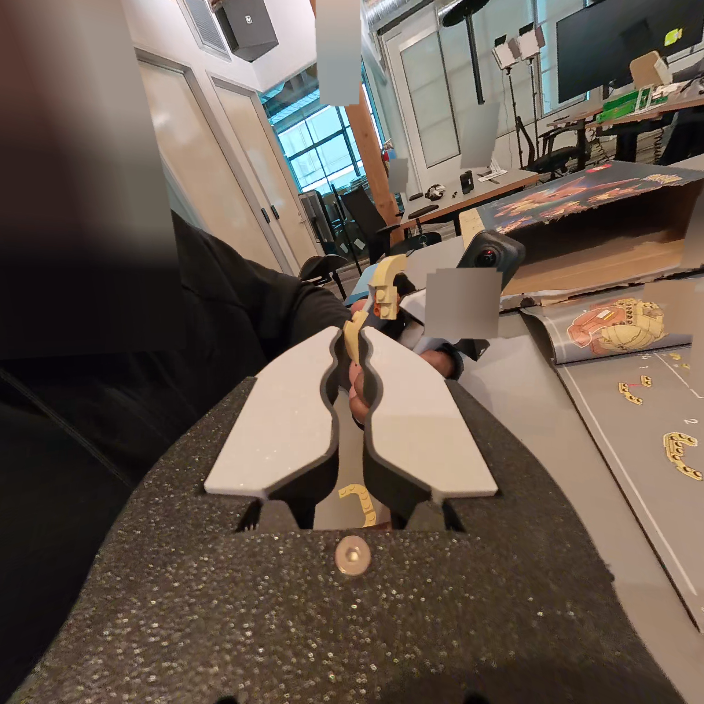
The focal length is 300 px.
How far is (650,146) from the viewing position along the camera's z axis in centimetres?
318.1

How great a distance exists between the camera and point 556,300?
34.4 centimetres

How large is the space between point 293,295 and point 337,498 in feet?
0.963

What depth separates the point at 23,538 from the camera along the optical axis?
0.173 meters

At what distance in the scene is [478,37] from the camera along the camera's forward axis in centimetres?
449.8

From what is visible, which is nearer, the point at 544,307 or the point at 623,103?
the point at 544,307

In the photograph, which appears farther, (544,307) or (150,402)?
(544,307)

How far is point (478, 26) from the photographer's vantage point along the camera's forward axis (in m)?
4.435

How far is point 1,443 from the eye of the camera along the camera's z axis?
6.99 inches

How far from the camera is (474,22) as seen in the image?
441.4 centimetres

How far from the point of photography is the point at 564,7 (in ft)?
14.121

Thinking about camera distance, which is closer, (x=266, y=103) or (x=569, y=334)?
(x=569, y=334)

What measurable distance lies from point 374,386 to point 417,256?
72.5 cm

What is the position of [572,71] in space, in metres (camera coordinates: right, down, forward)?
(2.818, -3.576, 3.768)

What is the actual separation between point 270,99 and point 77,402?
17.780ft

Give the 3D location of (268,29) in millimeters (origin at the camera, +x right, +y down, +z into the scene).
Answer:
(-929, -3608, 3305)

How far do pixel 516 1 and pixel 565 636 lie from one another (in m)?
7.037

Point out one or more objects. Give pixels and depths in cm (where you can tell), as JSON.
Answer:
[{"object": "open instruction booklet", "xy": [609, 331], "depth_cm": 24.3}, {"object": "thin tan curved plate", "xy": [352, 343]}, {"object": "cardboard box", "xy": [590, 244], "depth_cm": 44.9}]
